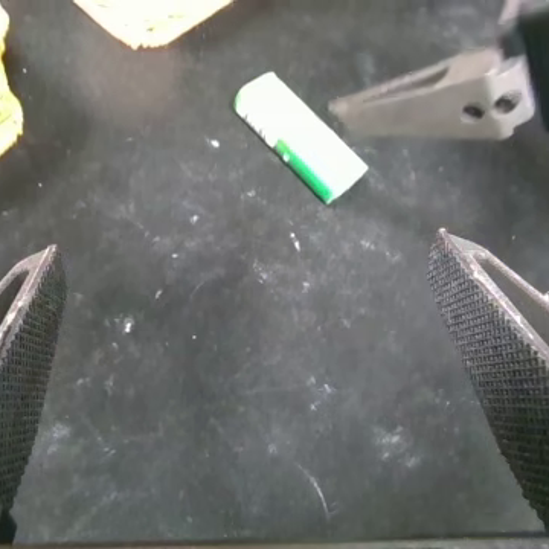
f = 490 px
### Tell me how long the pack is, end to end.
0.085 metres

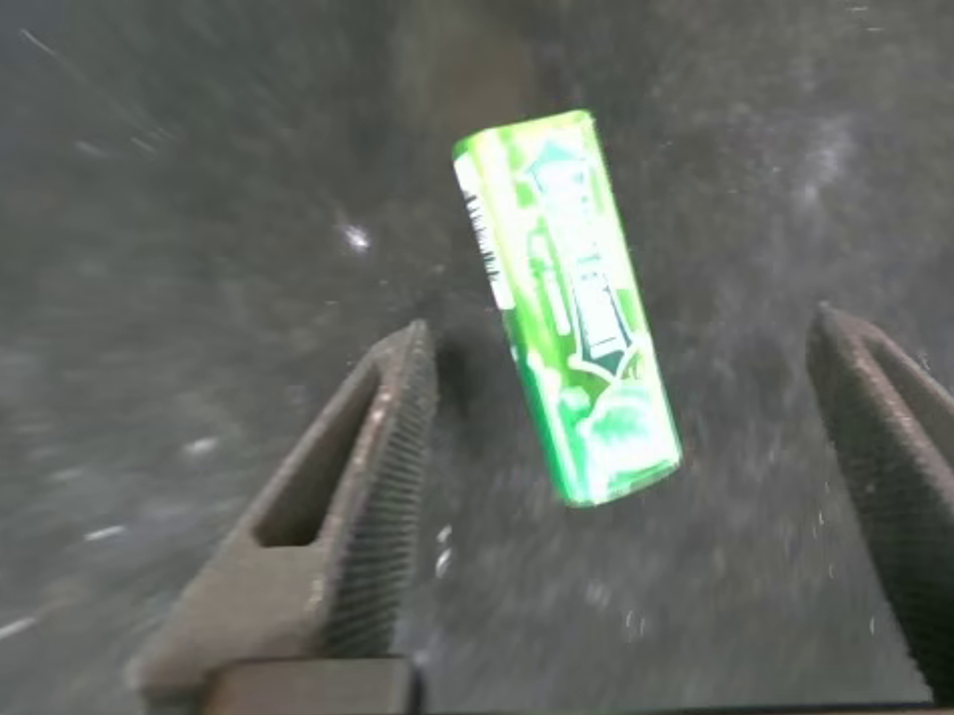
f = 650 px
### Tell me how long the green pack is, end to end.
0.083 metres

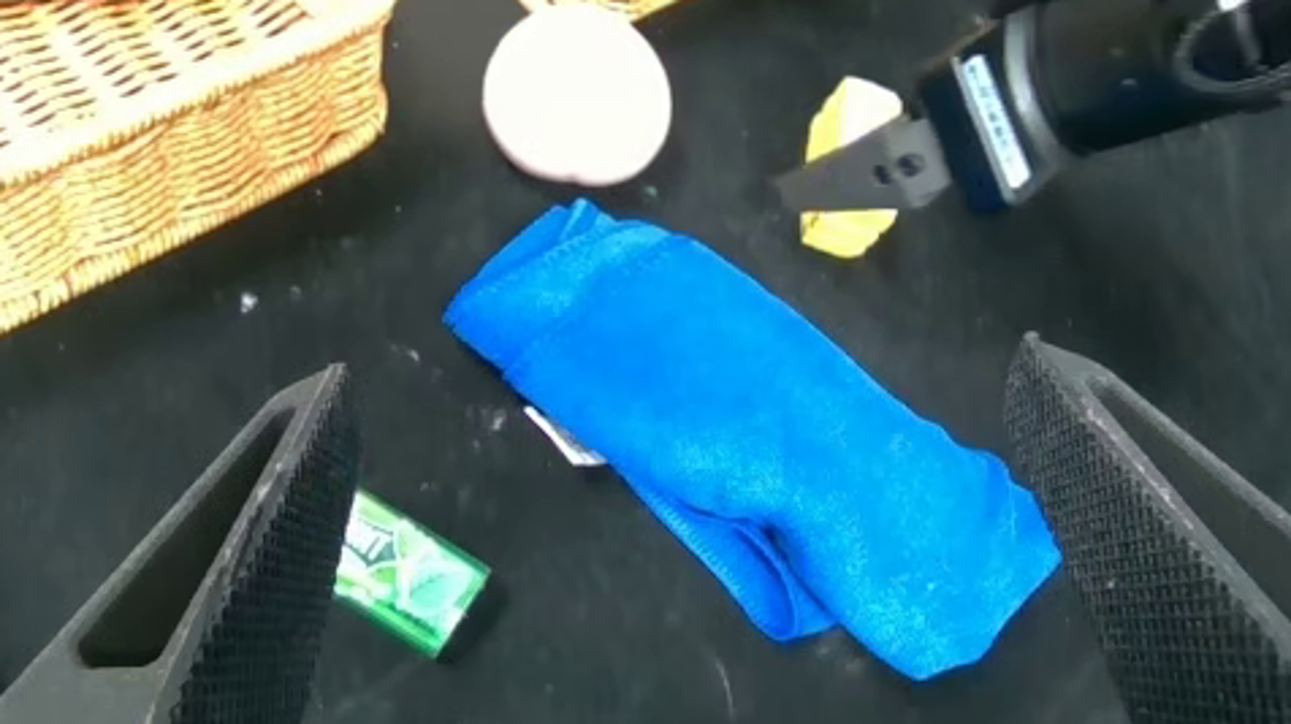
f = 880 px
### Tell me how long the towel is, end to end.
0.198 metres

